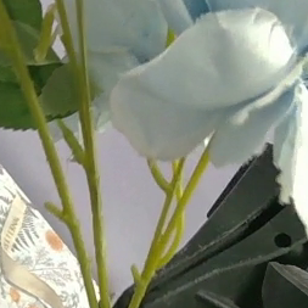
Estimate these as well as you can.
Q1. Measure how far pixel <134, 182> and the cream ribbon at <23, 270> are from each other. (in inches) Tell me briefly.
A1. Close to 9.4 inches.

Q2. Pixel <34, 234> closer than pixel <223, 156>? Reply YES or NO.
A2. NO

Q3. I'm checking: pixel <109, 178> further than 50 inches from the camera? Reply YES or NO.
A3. NO

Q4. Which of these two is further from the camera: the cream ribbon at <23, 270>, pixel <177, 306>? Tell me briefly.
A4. It's the cream ribbon at <23, 270>.

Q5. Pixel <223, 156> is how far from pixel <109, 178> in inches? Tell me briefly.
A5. approx 29.1 inches

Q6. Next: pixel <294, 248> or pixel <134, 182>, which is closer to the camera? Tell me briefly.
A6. Should be pixel <294, 248>.

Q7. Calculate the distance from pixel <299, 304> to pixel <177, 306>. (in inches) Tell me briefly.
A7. They're about 3.7 inches apart.

